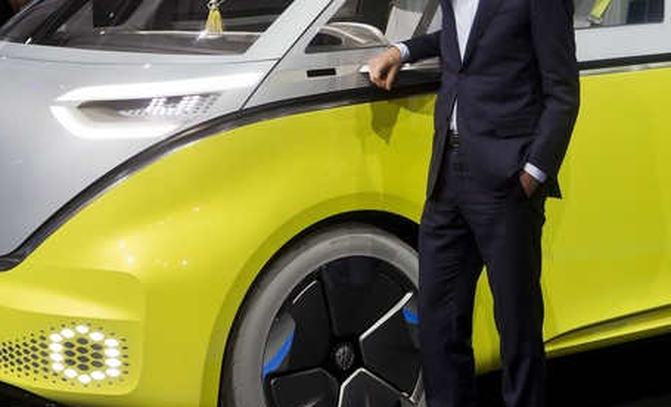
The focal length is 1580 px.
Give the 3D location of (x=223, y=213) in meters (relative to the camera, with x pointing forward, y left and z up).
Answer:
(3.92, 0.27, -0.02)

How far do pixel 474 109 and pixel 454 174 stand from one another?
0.60ft

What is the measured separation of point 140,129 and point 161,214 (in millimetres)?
224

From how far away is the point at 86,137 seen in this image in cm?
397

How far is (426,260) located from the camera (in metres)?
4.12

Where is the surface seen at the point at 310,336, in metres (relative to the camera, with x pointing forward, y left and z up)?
(4.15, 0.06, -0.35)

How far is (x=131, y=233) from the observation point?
12.8 feet

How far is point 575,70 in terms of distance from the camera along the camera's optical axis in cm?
388

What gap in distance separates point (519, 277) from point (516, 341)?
17 cm

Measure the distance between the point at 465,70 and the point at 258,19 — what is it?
23.4 inches

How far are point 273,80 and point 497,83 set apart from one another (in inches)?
22.4

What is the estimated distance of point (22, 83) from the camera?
13.9 feet

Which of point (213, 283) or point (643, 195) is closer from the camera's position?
point (213, 283)

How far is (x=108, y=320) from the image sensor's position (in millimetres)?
3885

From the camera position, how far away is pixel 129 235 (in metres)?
3.89

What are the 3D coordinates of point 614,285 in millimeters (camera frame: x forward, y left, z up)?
(4580, -813, -240)

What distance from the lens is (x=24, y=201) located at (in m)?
4.03

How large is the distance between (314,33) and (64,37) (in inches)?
32.7

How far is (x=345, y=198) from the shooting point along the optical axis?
161 inches
